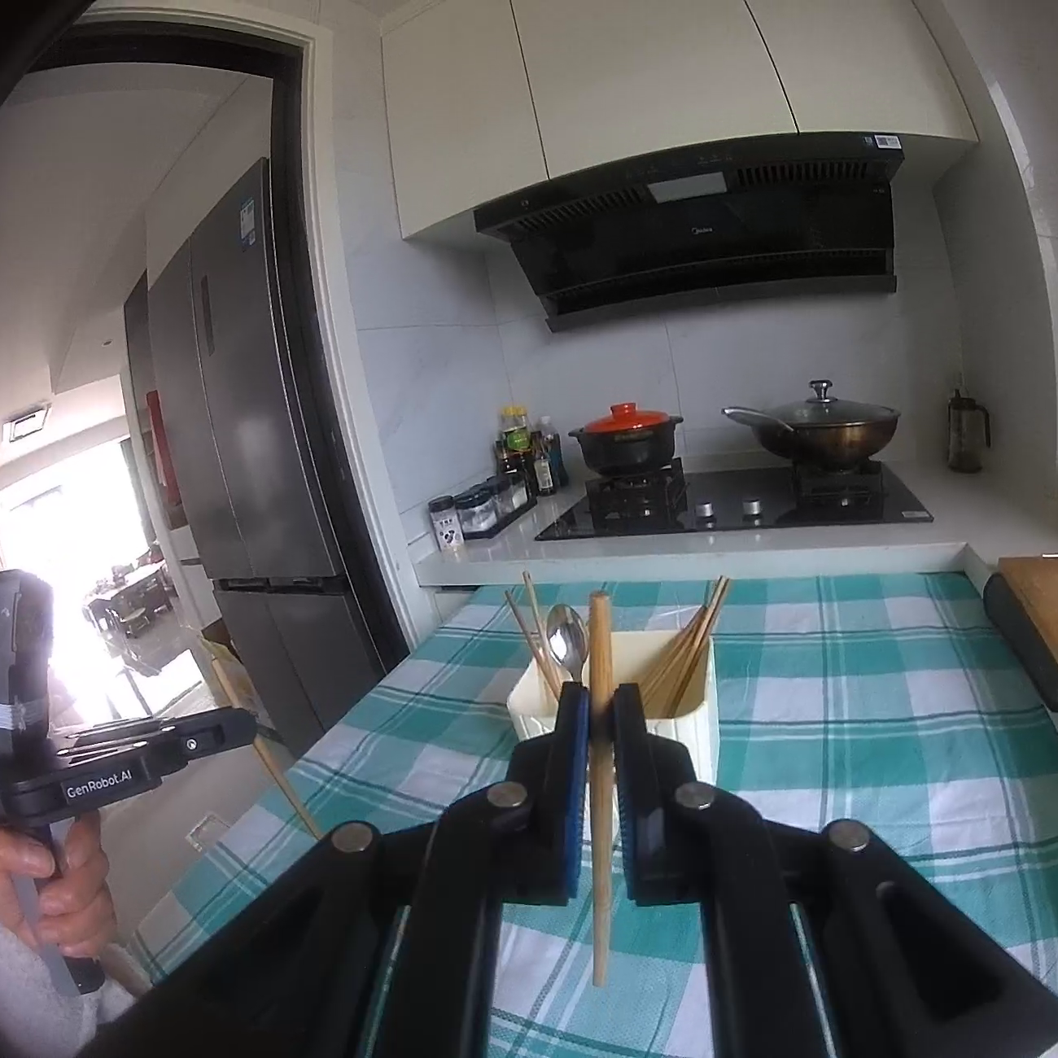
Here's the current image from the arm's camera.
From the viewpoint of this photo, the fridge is 113.6 cm away.
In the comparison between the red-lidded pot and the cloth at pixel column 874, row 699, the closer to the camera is the cloth.
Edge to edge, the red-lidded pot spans 20.4 cm.
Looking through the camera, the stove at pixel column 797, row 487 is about 94.0 cm away.
